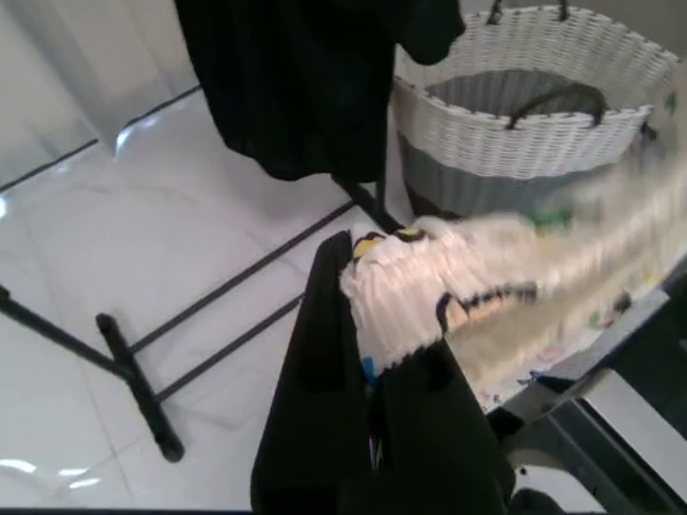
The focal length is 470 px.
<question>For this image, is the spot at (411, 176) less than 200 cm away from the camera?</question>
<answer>yes</answer>
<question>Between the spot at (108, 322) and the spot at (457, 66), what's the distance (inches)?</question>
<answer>~39.3 in</answer>
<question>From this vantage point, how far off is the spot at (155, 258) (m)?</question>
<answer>That's 1.219 m.</answer>
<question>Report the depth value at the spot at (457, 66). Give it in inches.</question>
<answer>Somewhere near 39.8 in.</answer>
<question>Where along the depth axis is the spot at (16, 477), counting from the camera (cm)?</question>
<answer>That's 95.4 cm.</answer>
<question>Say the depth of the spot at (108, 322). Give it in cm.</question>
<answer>Roughly 109.8 cm.</answer>
